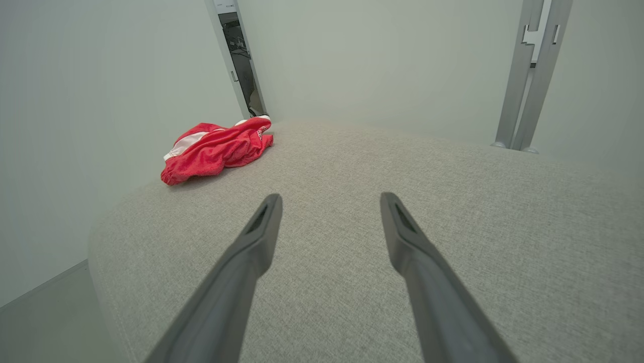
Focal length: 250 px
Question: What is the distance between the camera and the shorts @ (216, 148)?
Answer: Approximately 41.7 cm

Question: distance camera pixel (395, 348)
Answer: Approximately 16.5 cm

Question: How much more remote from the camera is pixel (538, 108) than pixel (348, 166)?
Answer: Approximately 18.1 cm

